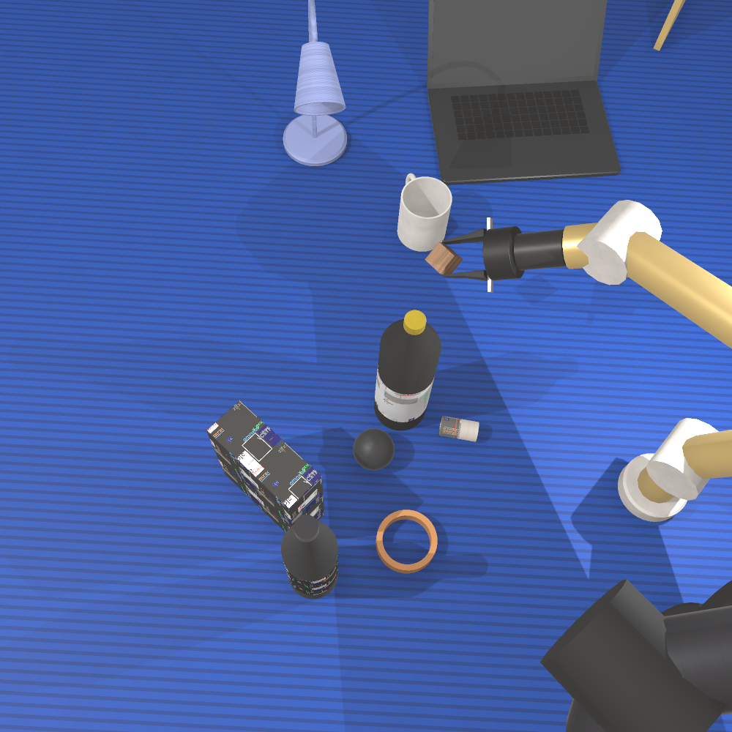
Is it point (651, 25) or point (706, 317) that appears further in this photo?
point (651, 25)

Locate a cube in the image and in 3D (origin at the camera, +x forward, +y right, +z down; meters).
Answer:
(443, 259), at (1.252, 0.118, -0.162)

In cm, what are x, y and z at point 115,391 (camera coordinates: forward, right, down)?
(138.9, -42.3, 4.3)

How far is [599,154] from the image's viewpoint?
1.615 metres

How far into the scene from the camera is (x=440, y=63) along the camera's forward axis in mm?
1648

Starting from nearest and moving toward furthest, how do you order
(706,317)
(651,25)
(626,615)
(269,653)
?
1. (626,615)
2. (706,317)
3. (269,653)
4. (651,25)

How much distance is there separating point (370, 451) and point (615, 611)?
0.656 metres

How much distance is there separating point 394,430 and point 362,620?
0.311 meters

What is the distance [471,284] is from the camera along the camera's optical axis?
1497 millimetres

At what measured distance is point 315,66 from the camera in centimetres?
117.7

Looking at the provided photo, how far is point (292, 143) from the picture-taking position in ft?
5.242

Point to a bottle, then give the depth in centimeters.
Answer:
(310,557), 106.0 centimeters

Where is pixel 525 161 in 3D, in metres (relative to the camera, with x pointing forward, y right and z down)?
(1.603, 0.310, -0.398)

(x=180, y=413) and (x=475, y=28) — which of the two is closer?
(x=180, y=413)

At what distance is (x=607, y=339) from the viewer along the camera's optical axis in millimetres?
1458

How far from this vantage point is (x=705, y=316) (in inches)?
39.86

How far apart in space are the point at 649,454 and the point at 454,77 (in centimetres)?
84.7

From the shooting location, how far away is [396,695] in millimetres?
1202

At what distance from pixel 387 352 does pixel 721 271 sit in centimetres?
73.9
